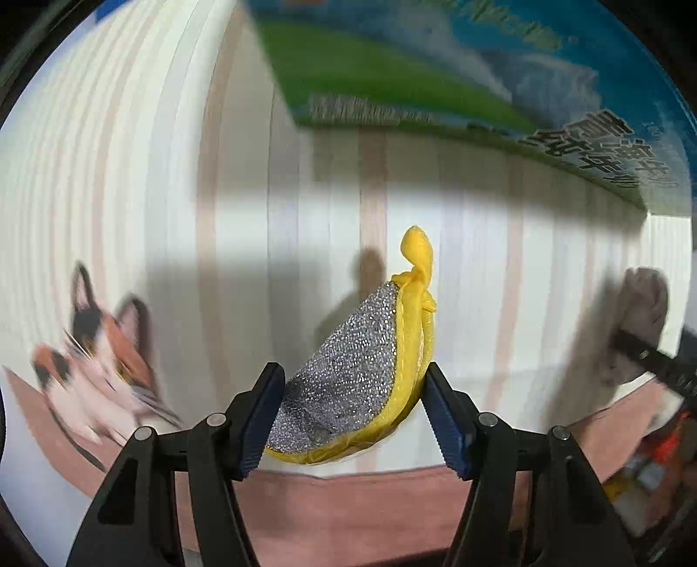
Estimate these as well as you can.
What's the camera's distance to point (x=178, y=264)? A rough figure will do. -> 13 centimeters
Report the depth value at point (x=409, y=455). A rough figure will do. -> 16 centimeters
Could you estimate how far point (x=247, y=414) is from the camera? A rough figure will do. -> 8 centimeters
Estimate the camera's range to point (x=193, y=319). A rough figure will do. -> 13 centimeters
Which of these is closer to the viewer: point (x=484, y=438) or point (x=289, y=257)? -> Point (x=484, y=438)
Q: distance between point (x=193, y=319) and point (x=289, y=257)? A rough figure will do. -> 7 centimeters
